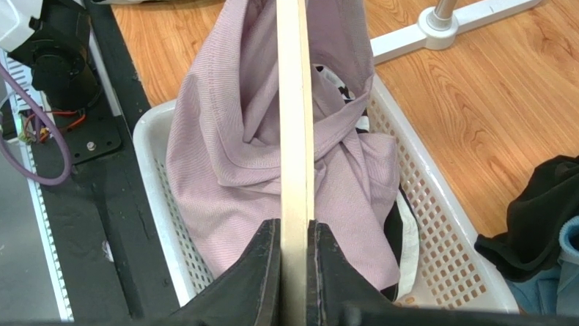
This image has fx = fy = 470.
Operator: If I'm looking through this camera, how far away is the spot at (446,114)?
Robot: The spot at (446,114) sits about 619 mm away.
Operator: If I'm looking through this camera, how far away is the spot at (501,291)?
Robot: The spot at (501,291) sits about 403 mm away.
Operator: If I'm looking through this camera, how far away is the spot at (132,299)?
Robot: The spot at (132,299) sits about 501 mm away.
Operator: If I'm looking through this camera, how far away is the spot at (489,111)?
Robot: The spot at (489,111) sits about 622 mm away.
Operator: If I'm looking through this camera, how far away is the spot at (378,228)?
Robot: The spot at (378,228) sits about 434 mm away.
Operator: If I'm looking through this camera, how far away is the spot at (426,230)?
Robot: The spot at (426,230) sits about 473 mm away.
